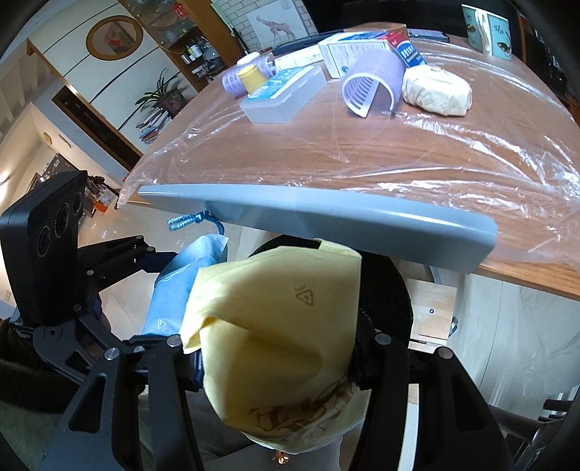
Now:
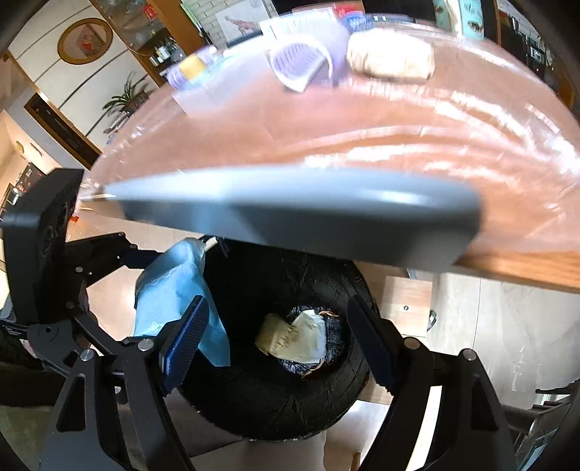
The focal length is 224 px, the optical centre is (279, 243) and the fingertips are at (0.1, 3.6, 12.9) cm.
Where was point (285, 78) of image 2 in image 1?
[352, 105]
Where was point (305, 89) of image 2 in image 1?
[367, 115]
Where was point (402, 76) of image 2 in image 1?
[446, 113]
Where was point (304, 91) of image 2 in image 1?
[366, 117]
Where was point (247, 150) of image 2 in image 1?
[326, 169]
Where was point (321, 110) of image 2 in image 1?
[383, 139]
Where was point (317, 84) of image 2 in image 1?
[377, 112]
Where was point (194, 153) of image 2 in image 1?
[271, 164]
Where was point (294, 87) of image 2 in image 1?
[359, 114]
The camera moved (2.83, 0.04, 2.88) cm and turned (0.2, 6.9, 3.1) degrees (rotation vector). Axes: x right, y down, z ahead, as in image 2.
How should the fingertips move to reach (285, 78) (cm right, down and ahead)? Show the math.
In image 1: (352, 105)
Lens distortion: too large to triangulate
Depth ≈ 12.4 cm
Right of the camera ≈ 0.4 cm
Down from the camera ≈ -11.5 cm
From the fingertips = (right, down, depth) - fingertips = (0.4, -11.5, 12.4) - (0.1, 3.6, 12.9) = (0.3, -15.1, -0.5) cm
Would the fingertips close on that exact spot? no
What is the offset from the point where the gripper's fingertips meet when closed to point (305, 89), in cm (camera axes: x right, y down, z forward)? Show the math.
In image 1: (367, 115)
Lens distortion: large, but it mostly cancels out here
Corrected for the turn = (367, 115) rotated by (-0.2, -6.9, -3.1) degrees = (330, 117)
Disparity in y = 117 - 89 = 28 px
Pixels from centre = 117 - 243 = -126 px
Depth = (focal length * move down - pixels from centre * move ahead) / disparity = (224 * 0.04 - (-126) * 2.88) / 28 = (8.96 - (-362.88)) / 28 = 371.84 / 28 = 13.3 cm
Right of the camera ≈ 1.9 cm
Down from the camera ≈ -11.2 cm
From the fingertips = (right, down, depth) - fingertips = (1.9, -11.2, 13.3) - (0.1, 3.6, 12.9) = (1.8, -14.8, 0.4) cm
Would the fingertips close on that exact spot? no
